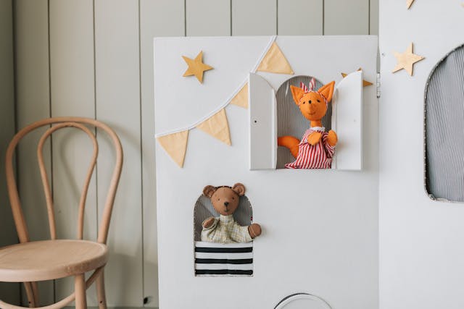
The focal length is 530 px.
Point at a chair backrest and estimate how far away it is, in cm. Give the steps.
Position in the image: (45, 181)
Endpoints: (25, 242), (91, 119)
Size in the image = √((91 - 25)² + (242 - 119)²) = 140 px
Real size ≈ 49.1 cm
Depth = focal length · real size / size in the image = 530 · 49.1 / 140 = 185.9 cm
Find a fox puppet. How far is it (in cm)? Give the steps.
Position in the image: (316, 134)
Endpoints: (309, 168), (314, 79)
Size in the image = √((314 - 309)² + (168 - 79)²) = 89 px
Real size ≈ 26.3 cm
Depth = focal length · real size / size in the image = 530 · 26.3 / 89 = 156.6 cm
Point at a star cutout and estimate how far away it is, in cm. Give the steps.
Position in the image: (196, 66)
Endpoints: (184, 56), (202, 82)
Size in the image = √((202 - 184)² + (82 - 56)²) = 32 px
Real size ≈ 9.6 cm
Depth = focal length · real size / size in the image = 530 · 9.6 / 32 = 159.0 cm
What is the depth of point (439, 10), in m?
1.47
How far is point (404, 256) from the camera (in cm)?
156.2
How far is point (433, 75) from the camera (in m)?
1.51
